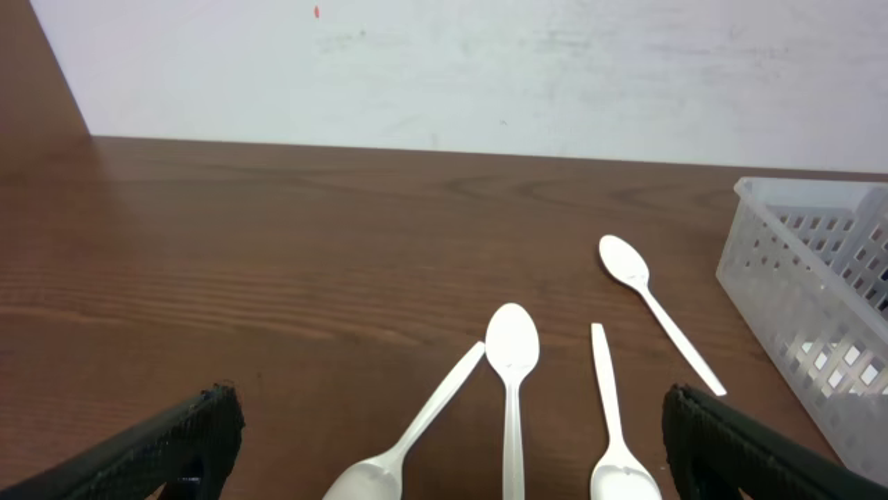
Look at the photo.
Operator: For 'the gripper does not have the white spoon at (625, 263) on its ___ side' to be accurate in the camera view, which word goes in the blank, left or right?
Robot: Left
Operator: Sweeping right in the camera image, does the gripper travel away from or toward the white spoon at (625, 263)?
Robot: Toward
